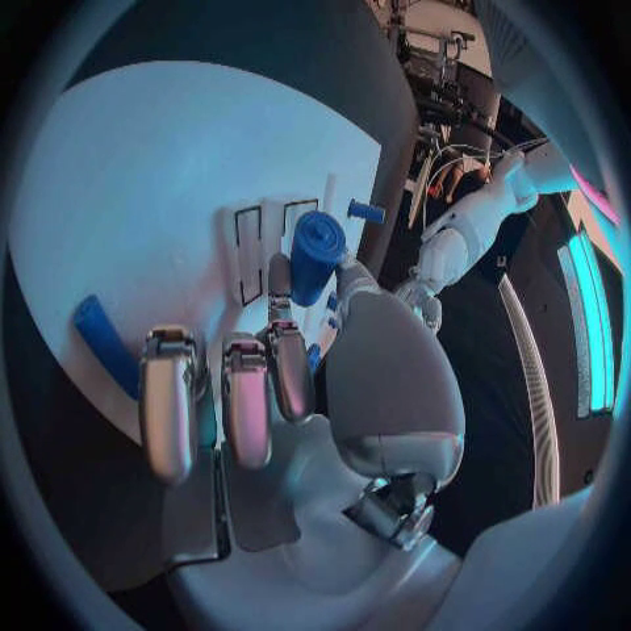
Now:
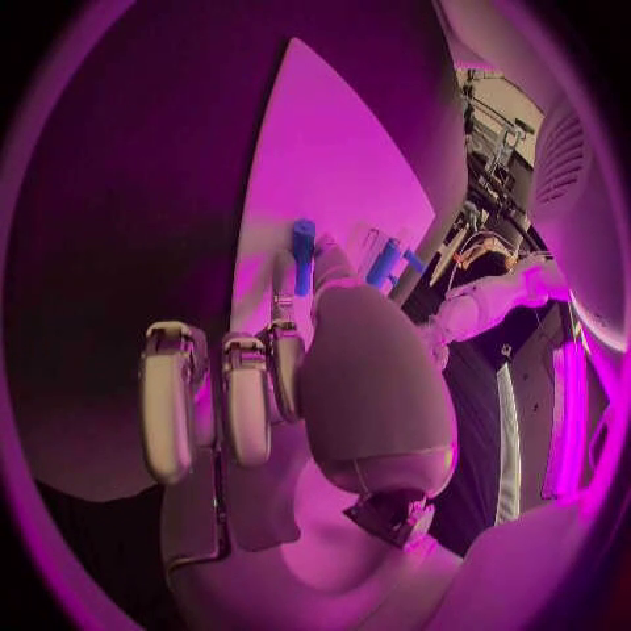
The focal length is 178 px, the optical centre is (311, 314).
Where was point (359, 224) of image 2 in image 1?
[222, 218]
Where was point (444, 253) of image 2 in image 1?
[415, 189]
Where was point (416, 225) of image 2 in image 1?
[352, 169]
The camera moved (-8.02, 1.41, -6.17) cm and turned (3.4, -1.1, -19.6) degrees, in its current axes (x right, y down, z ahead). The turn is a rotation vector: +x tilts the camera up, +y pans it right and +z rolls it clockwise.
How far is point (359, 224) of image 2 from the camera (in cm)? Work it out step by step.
Same point in image 1: (222, 218)
Lens distortion: too large to triangulate
Estimated depth ≈ 15.9 cm
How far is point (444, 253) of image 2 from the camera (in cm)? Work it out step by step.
Same point in image 1: (415, 189)
Lens distortion: too large to triangulate
Estimated depth ≈ 135.7 cm
